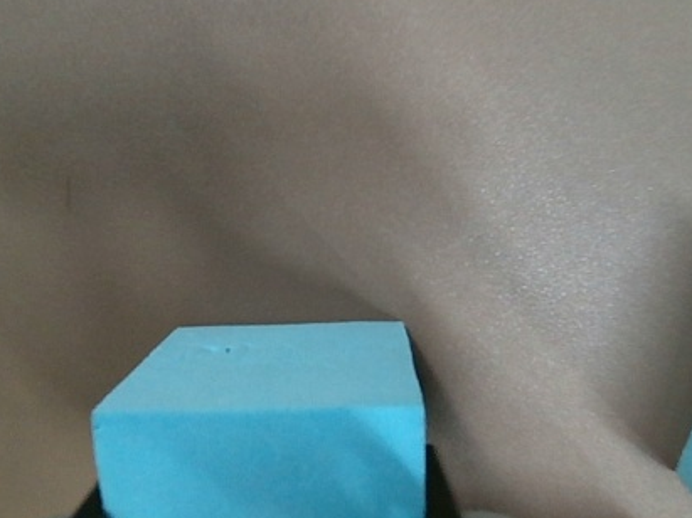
How far do you reckon the cyan block at x=260, y=476 is from pixel x=44, y=177? 10.4 cm
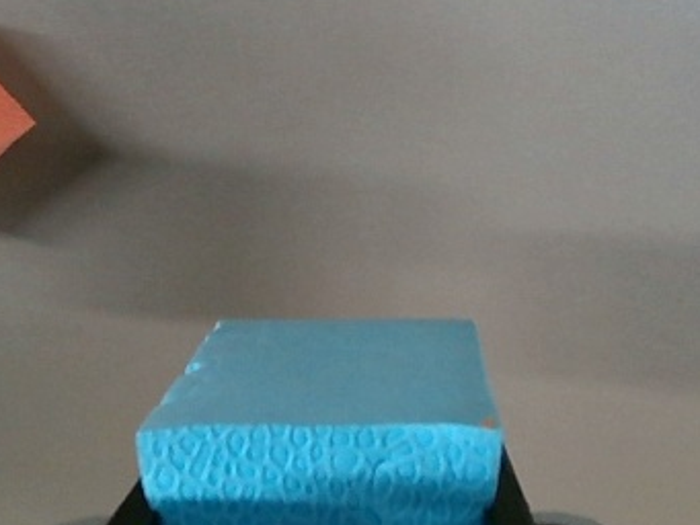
How far do you reckon pixel x=620, y=58 is from pixel x=265, y=85? 12.6 cm
